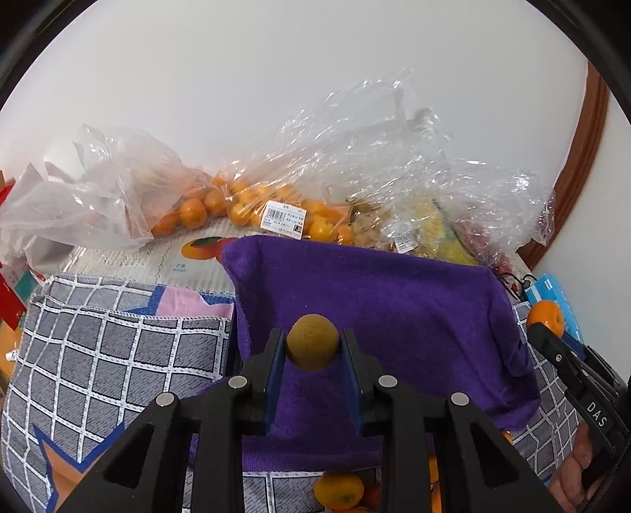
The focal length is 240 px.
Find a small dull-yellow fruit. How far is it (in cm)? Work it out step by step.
Pixel: (312, 341)
Edge pixels: (293, 363), (332, 323)
Span in the image = sqrt((332 - 293)^2 + (363 - 323)^2) = 56 px
Actual span: about 2.8 cm
Distance = focal length * actual span / span in the image = 240 * 2.8 / 56 = 12.0 cm
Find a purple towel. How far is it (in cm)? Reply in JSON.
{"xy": [394, 300], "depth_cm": 26.0}
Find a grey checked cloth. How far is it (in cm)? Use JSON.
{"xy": [118, 347], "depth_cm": 16.2}
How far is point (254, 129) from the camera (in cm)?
29.2
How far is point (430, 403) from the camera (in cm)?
6.7
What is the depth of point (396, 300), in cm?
26.0
